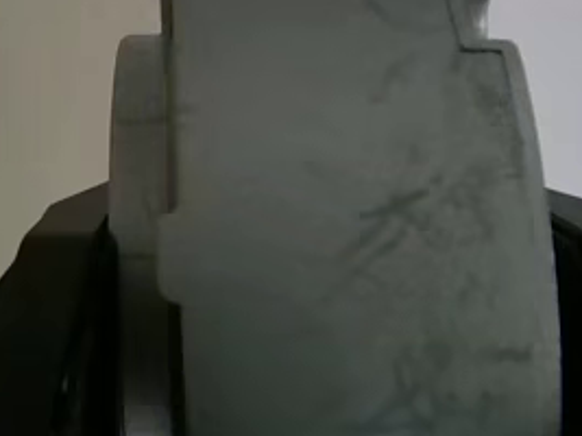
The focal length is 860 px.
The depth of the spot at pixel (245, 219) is 3 inches.
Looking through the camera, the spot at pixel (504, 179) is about 3 inches away.
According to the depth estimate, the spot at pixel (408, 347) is 3 inches from the camera.
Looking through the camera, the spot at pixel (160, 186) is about 3 inches away.
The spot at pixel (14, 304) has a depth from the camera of 3 inches.
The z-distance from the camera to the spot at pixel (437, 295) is 3 inches.
